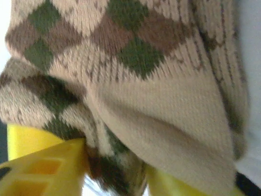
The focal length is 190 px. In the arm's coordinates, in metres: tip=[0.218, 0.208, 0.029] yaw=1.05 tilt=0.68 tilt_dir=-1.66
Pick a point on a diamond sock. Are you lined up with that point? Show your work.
Diamond sock: at (119, 60)
Spot straight below the gripper: (115, 147)
Gap right in the image ≈ -0.004 m
Gap up in the image ≈ 0.047 m
Image right, in the arm's axes = (cos(yaw), sin(yaw)) = (cos(1.05), sin(1.05)) = (0.498, 0.867)
Image up, in the arm's axes = (-sin(yaw), cos(yaw)) = (-0.867, 0.498)
Move = gap right * image right + gap up * image up = -0.004 * (0.498, 0.867) + 0.047 * (-0.867, 0.498) = (-0.043, 0.020) m
Target = tip + move = (0.218, 0.208) + (-0.043, 0.020) = (0.175, 0.228) m
Distance to move = sqrt((-0.043)^2 + 0.020^2) = 0.047 m
Lined up (within 0.02 m)? 0.047 >= 0.02, so no
